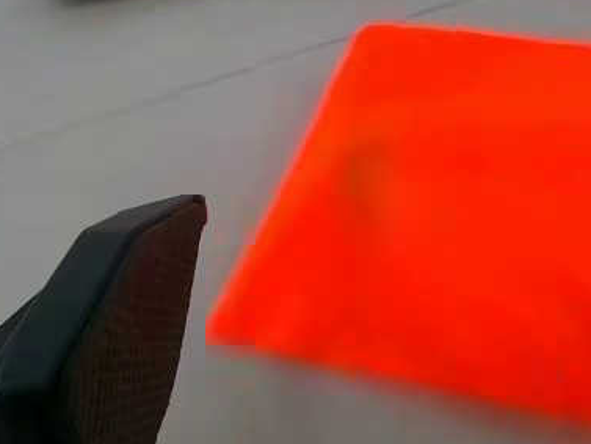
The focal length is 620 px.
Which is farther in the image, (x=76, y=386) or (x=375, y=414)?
(x=375, y=414)

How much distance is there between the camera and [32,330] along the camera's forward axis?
6.6cm

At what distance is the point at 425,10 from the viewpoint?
1.042ft

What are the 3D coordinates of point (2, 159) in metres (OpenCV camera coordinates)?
(-0.125, -0.027, 0.273)

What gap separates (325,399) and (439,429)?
27mm

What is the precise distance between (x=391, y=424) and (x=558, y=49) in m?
0.163

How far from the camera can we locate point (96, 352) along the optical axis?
0.067m

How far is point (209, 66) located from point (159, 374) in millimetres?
243

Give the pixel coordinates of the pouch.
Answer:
(543, 264)

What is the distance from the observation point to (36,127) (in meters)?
0.288

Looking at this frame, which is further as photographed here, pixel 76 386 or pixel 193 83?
pixel 193 83

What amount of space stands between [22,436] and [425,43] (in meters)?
0.220

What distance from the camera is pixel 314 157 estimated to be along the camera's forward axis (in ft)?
0.707

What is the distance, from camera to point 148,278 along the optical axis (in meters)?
0.079

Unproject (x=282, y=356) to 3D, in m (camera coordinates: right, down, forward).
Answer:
(-0.003, 0.034, 0.160)

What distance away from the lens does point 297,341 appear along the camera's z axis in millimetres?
165

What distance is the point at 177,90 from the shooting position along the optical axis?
0.293 m

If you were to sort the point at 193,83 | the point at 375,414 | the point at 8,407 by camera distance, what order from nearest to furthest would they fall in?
the point at 8,407 → the point at 375,414 → the point at 193,83
